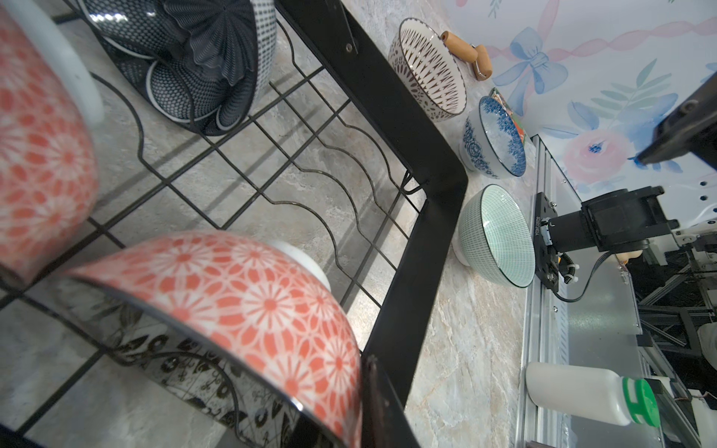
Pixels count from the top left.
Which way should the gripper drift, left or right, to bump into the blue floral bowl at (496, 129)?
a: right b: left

a

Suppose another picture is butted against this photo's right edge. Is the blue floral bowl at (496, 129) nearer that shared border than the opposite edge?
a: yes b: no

a

